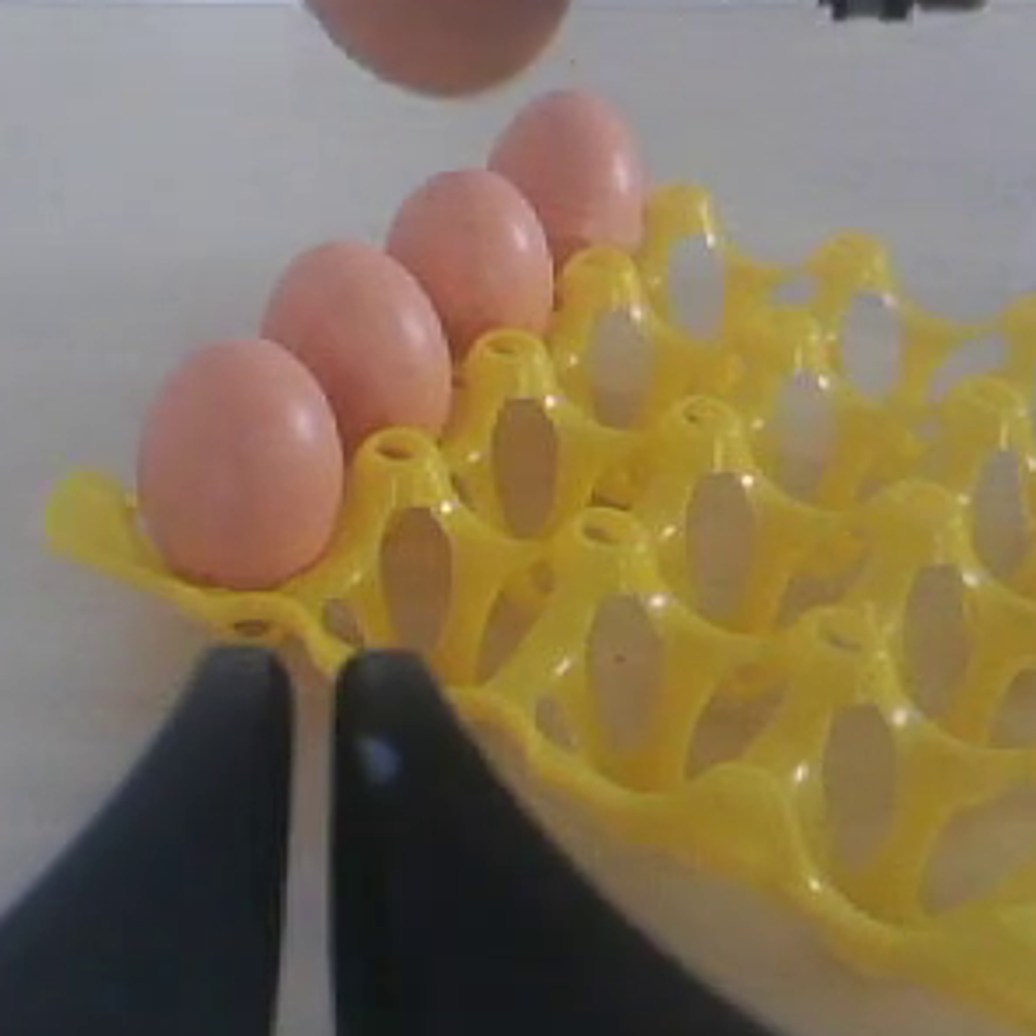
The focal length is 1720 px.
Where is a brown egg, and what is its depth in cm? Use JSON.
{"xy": [467, 239], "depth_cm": 33.2}
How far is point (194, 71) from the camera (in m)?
0.536
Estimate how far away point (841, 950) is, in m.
0.263
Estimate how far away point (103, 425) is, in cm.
37.4
